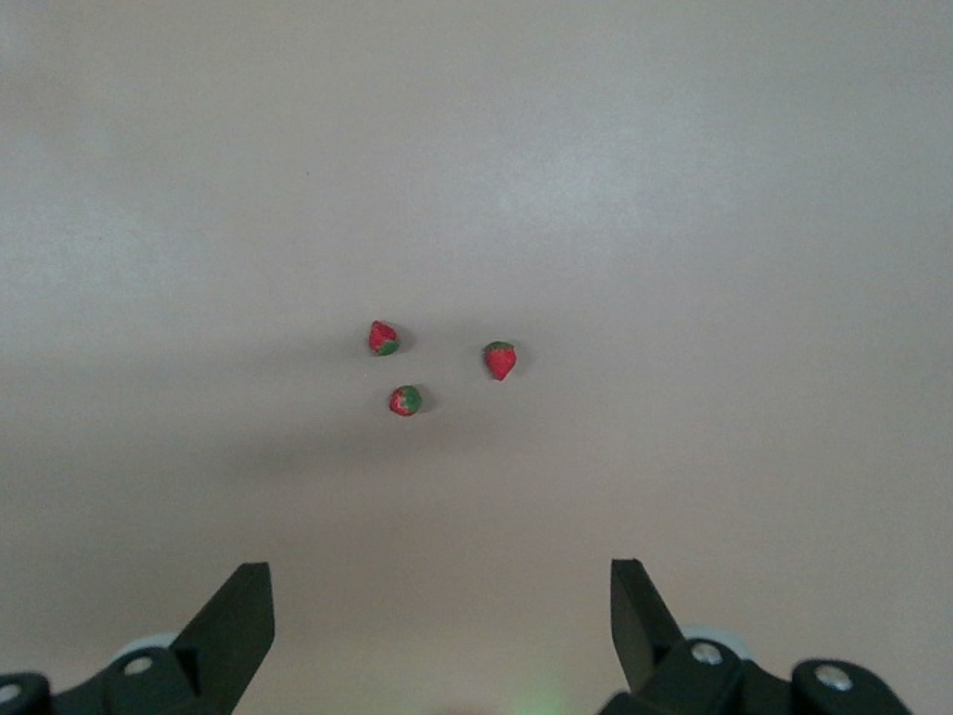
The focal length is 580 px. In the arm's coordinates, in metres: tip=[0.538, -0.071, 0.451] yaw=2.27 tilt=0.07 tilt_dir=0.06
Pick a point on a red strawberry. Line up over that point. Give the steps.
Red strawberry: pixel (498, 353)
Going straight down, the gripper lands at: (485, 340)
Offset right in the picture ≈ 0.014 m
Offset up in the picture ≈ -0.009 m
Picture right, in the arm's axes = (cos(yaw), sin(yaw)) = (cos(2.27), sin(2.27)) = (-0.644, 0.765)
Picture up, in the arm's axes = (-sin(yaw), cos(yaw)) = (-0.765, -0.644)
Move = offset right × picture right + offset up × picture up = 0.014 × (-0.644, 0.765) + (-0.009) × (-0.765, -0.644) = (-0.002, 0.017) m
Goal = tip + move = (0.538, -0.071) + (-0.002, 0.017) = (0.536, -0.054) m
Distance to move = √((-0.002)² + 0.017²) = 0.017 m
Already lined up (within 0.02 m)? 0.017 < 0.02, so yes
